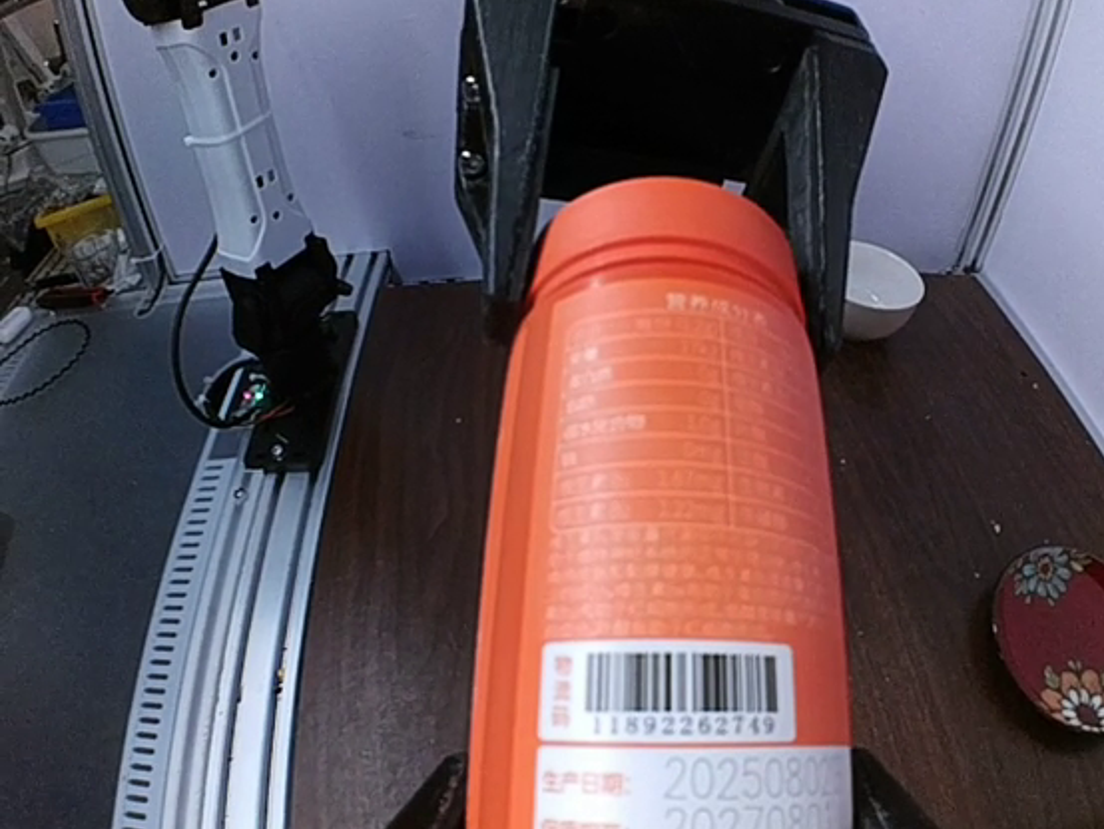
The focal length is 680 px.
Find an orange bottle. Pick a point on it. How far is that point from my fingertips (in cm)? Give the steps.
Where the fingertips would meet: pixel (658, 787), depth: about 9.2 cm
Orange bottle: pixel (662, 748), depth: about 6.2 cm
Ahead = object depth - fingertip depth = 6.2 - 9.2 = -3.0 cm
Right of the fingertips: about 0.0 cm
Down from the fingertips: about -2.2 cm
Distance = sqrt(ahead^2 + right^2 + down^2) = sqrt((-3.0)^2 + 0.0^2 + (-2.2)^2) = 3.7 cm
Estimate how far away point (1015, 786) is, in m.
0.352
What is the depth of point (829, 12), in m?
0.145
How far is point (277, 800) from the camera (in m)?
0.320
